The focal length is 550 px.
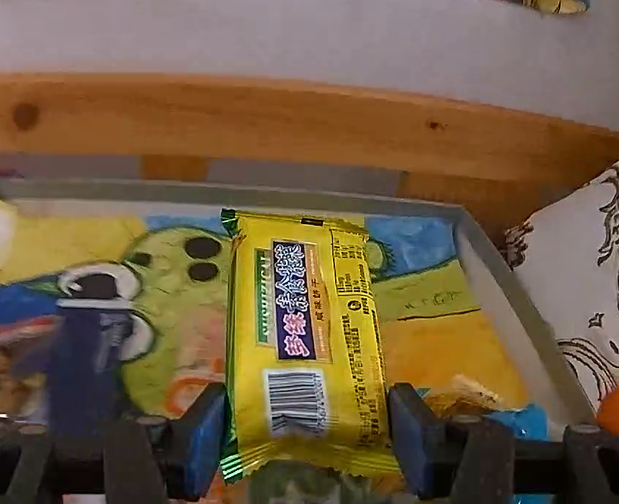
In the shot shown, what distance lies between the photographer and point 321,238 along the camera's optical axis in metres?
0.20

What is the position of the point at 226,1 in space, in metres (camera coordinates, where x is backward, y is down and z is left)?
(-0.386, -0.194, 0.064)

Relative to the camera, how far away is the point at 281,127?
1.200 feet

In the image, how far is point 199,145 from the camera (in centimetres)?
36.4

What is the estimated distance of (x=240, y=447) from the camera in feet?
0.46

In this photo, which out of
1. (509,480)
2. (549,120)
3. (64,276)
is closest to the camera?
(509,480)

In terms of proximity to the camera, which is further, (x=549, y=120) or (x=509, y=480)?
(x=549, y=120)

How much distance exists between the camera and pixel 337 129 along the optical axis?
371mm

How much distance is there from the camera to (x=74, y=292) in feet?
1.02

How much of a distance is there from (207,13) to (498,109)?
234 mm

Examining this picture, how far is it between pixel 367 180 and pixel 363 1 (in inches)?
5.82

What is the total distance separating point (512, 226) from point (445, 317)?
0.406 ft

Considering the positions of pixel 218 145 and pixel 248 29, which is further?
pixel 248 29

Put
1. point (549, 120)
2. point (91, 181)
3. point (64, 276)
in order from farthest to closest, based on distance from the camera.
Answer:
1. point (549, 120)
2. point (91, 181)
3. point (64, 276)

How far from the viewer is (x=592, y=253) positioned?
12.20 inches

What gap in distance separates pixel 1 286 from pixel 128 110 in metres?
0.14

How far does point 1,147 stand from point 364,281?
292 millimetres

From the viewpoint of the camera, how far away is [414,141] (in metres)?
0.38

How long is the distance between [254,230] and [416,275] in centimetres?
19.9

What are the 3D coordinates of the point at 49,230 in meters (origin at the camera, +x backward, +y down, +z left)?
(-0.348, -0.016, 0.181)

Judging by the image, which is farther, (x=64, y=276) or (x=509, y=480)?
(x=64, y=276)

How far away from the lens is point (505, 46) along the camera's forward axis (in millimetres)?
428

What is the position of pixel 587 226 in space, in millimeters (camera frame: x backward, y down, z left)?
(-324, -17, -182)
